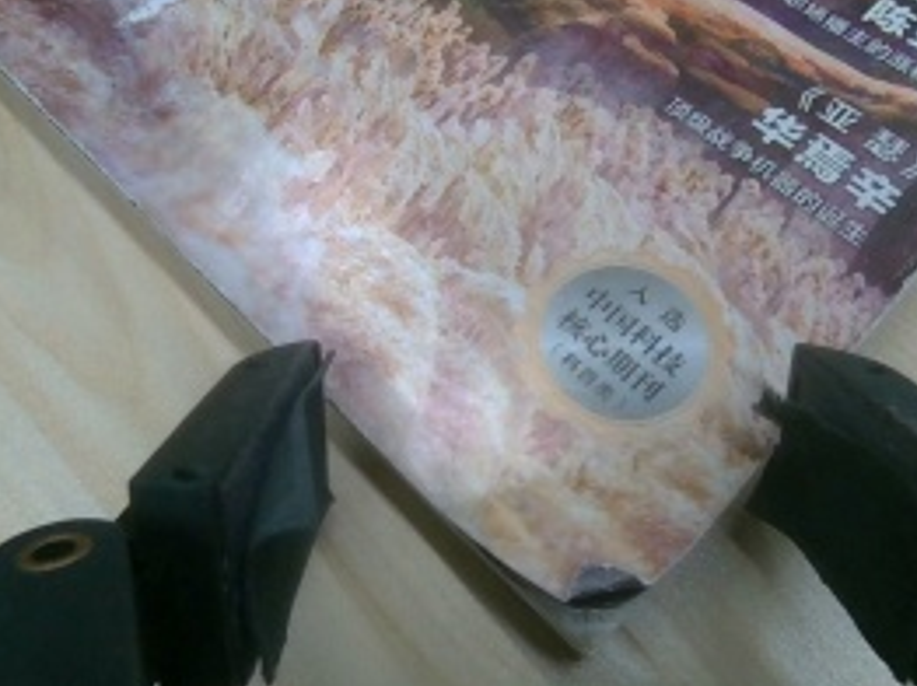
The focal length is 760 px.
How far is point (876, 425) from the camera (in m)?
0.074
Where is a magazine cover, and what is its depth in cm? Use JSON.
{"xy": [561, 159], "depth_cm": 10.6}
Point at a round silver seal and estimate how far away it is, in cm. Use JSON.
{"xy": [624, 330], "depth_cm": 9.6}
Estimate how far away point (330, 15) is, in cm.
11.9
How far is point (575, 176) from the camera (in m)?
0.104
